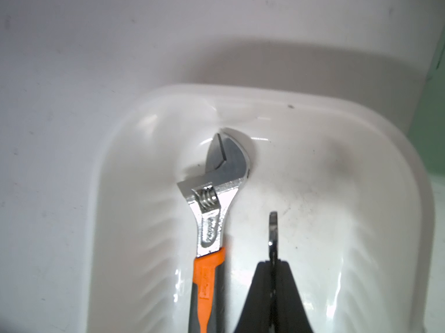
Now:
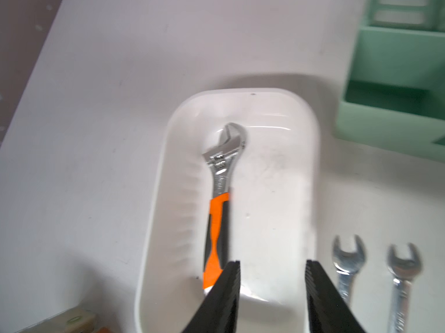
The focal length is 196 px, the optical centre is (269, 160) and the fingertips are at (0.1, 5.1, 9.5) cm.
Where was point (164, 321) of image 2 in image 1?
out of view
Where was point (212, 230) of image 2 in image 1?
[199, 309]
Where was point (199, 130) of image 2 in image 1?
[169, 142]
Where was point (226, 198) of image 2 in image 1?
[220, 260]
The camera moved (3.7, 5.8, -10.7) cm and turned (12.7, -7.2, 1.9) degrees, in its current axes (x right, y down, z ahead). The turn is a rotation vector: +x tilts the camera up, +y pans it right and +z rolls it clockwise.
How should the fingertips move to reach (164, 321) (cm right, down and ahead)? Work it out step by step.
In image 1: out of view, so can't triangulate
Depth ≈ 20.5 cm
Right of the camera ≈ -11.0 cm
Down from the camera ≈ 15.8 cm
From the fingertips = (right, down, depth) − fingertips = (-11.0, 15.8, 20.5) − (0.1, 5.1, 9.5) = (-11.1, 10.7, 11.0) cm
Would closing now pinch that exact spot? no
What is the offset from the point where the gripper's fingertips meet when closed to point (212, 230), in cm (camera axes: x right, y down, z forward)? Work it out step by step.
In image 1: (199, 309)
Lens distortion: small
Corrected for the turn = (199, 309) rotated by (-12.7, 7.2, -1.9) degrees = (220, 387)
Parallax in y = 387 − 230 = 157 px
Pixels from centre = 387 − 160 = 227 px
Depth = (focal length × move down − pixels from centre × move ahead) ÷ parallax = (196 × 5.8 − 227 × (-10.7)) ÷ 157 = (1136.8 − (-2428.9)) ÷ 157 = 3565.7 ÷ 157 = 22.7 cm
Right of the camera ≈ -6.6 cm
Down from the camera ≈ 7.7 cm
From the fingertips = (right, down, depth) − fingertips = (-6.6, 7.7, 22.7) − (0.1, 5.1, 9.5) = (-6.7, 2.6, 13.2) cm
Would closing now pinch that exact spot? no
